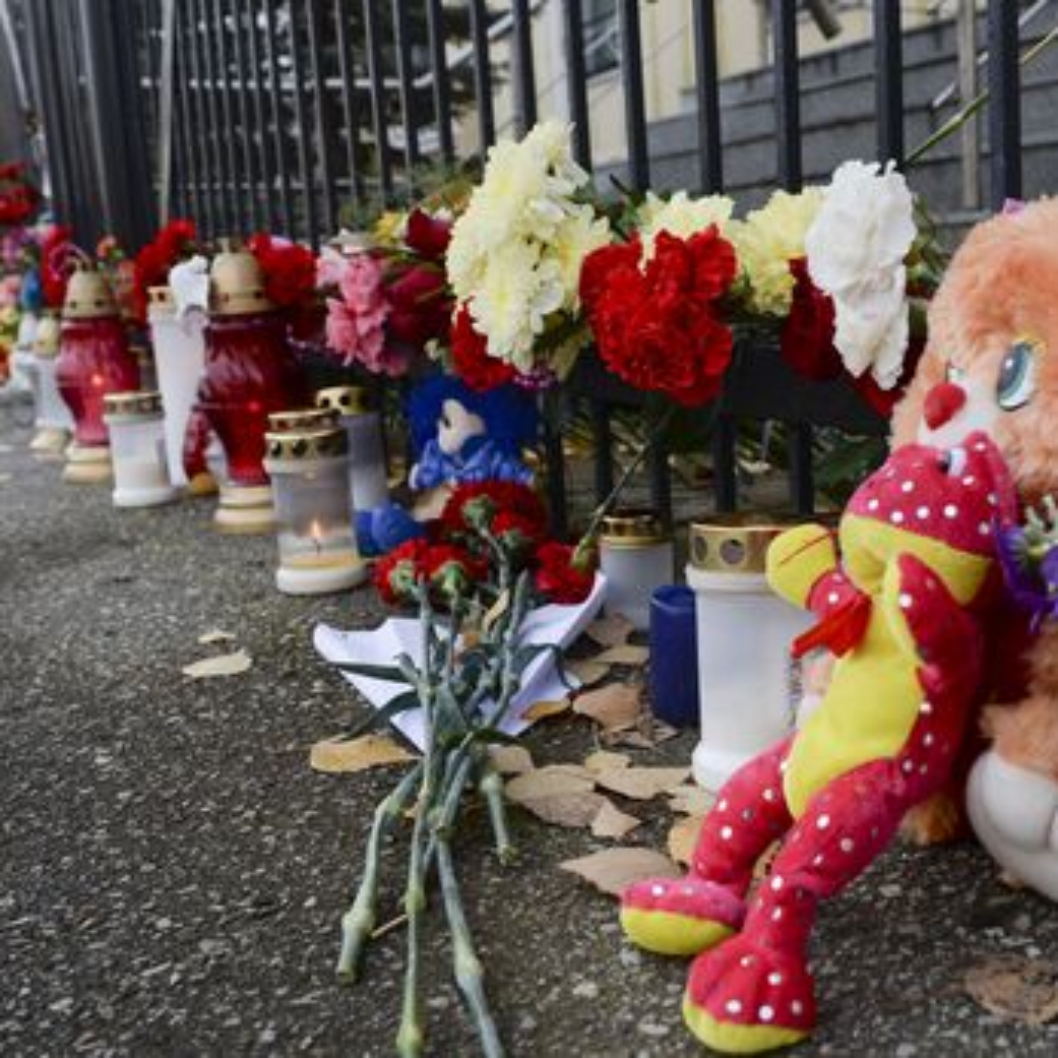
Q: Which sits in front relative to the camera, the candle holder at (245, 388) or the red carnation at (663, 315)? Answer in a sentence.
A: Of the candle holder at (245, 388) and the red carnation at (663, 315), the lower depth value goes to the red carnation.
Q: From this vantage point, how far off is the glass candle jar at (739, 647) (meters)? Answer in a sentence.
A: The depth of the glass candle jar at (739, 647) is 1.06 m.
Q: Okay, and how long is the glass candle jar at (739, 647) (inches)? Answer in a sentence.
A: Physically, the glass candle jar at (739, 647) is about 5 in in length.
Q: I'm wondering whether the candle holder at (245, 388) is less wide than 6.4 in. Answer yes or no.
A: yes
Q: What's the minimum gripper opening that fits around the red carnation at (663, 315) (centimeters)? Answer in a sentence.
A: In reality, the red carnation at (663, 315) is 7 cm wide.
